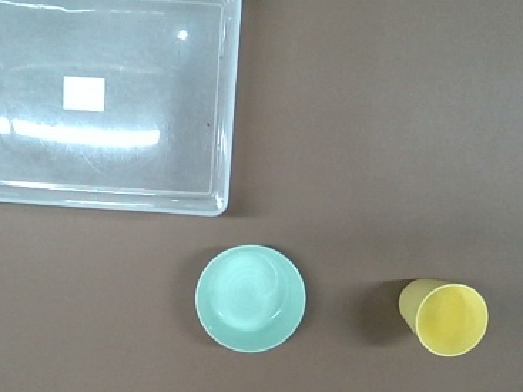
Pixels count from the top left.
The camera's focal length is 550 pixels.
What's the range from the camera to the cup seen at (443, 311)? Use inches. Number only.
23.5
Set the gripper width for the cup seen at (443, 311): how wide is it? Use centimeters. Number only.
8.4
